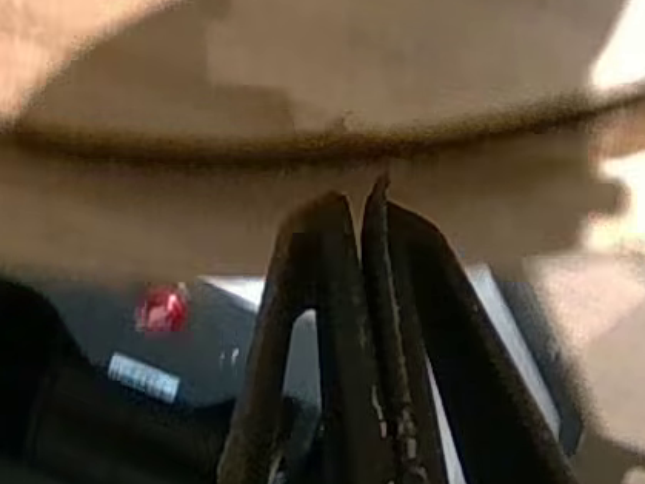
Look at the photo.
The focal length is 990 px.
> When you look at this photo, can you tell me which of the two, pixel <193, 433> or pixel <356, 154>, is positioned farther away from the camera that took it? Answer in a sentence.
Depth comparison of pixel <193, 433> and pixel <356, 154>: the farther is pixel <193, 433>.
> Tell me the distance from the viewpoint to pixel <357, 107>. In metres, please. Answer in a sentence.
The estimated depth of pixel <357, 107> from the camera is 0.143 meters.
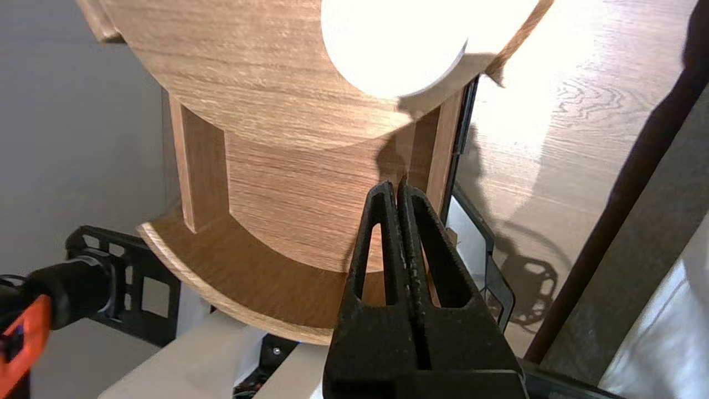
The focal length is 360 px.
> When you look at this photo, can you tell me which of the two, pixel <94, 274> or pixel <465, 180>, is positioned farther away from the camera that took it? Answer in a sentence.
Depth comparison of pixel <94, 274> and pixel <465, 180>: the farther is pixel <465, 180>.
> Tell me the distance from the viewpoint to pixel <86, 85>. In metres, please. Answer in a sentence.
The estimated depth of pixel <86, 85> from the camera is 0.797 meters.
